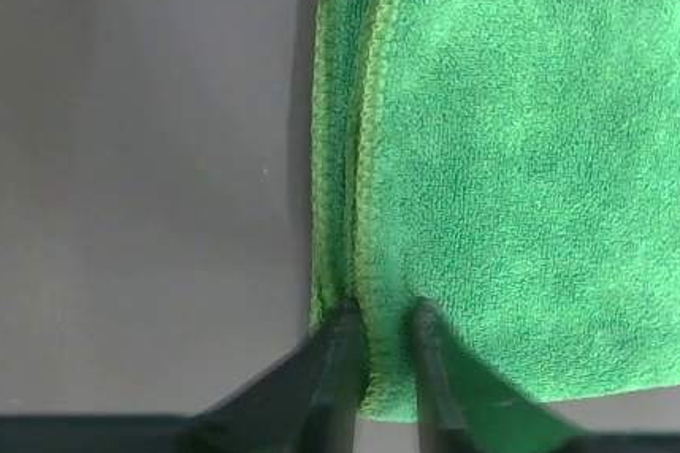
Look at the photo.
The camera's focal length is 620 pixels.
- Give the distance from the end effector fingertips to the green towel at pixel (596, 105).
A: 0.049 meters B: 0.108 meters C: 0.073 meters D: 0.033 meters
- C
